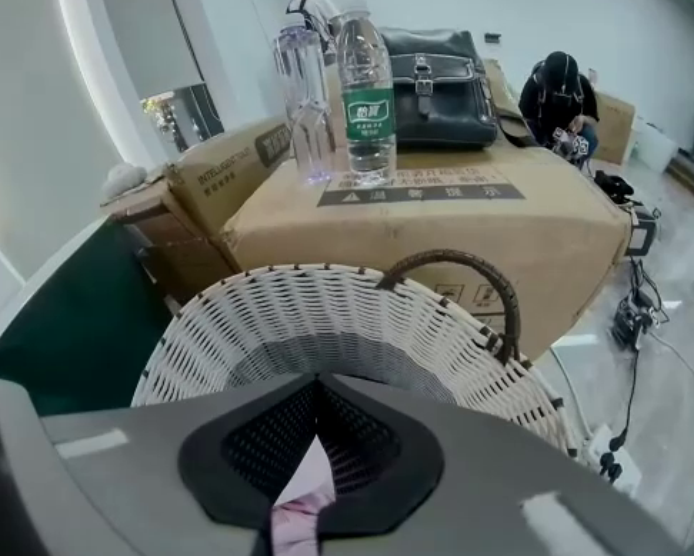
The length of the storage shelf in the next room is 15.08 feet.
### Depth estimate for the basket at (x=290, y=312), please. [centimetres]
About 29.6 cm

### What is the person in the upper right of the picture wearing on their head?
A dark cap or hat

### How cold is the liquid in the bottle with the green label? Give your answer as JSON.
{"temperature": null, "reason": "A photo can't show how cold the liquid is, so I can't tell."}

### What's farther from the viewpoint: pixel (x=170, y=225) or pixel (x=450, y=292)?
Pixel (x=170, y=225)

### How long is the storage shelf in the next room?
The storage shelf in the next room is 15.08 feet long.

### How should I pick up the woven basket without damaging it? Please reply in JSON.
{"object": "woven basket", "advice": "Lift it gently by its handle, support it from below if it is loaded, and avoid squeezing the woven sides."}

### Can you tell how far the black bag at (x=434, y=89) is from the camera (centimetres)?
About 26.2 cm

